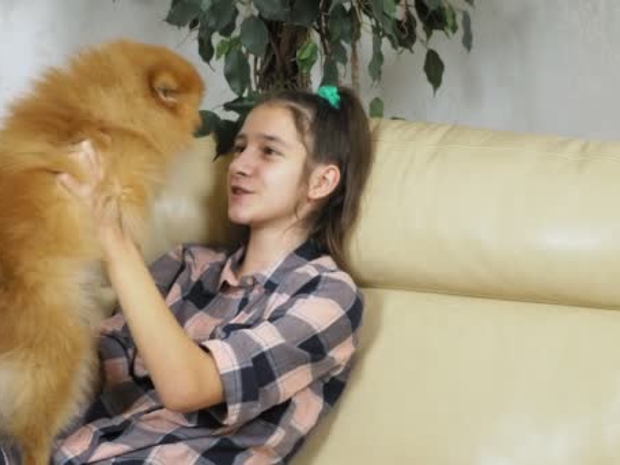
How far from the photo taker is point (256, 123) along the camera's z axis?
1643 mm

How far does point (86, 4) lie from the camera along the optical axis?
8.16 feet

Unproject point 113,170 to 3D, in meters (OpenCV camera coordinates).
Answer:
(-0.29, -0.09, 1.40)

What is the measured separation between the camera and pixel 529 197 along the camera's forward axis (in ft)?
5.05

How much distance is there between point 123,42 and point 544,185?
0.71 m

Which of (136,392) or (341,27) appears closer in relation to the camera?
(136,392)

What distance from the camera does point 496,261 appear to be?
155 cm

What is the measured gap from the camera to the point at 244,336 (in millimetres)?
1358

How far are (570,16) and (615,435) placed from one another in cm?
135

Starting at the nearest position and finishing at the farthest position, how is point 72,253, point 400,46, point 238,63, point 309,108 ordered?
point 72,253 < point 309,108 < point 238,63 < point 400,46

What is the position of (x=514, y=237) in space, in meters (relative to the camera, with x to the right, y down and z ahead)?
(0.33, 0.01, 1.54)

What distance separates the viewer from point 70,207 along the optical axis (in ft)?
4.41

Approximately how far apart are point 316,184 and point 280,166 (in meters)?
0.07

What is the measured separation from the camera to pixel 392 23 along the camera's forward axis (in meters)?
2.04

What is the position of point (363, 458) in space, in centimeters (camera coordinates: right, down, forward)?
(9, 37, 157)

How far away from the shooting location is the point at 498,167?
1.59 m

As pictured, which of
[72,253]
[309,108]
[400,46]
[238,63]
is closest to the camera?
[72,253]

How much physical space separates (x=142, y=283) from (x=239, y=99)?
2.28 feet

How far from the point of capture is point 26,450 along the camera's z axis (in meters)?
1.34

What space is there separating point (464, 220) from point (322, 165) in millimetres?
257

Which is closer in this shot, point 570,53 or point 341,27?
point 341,27

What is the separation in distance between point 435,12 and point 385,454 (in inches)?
44.8

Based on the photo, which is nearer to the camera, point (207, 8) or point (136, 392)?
point (136, 392)
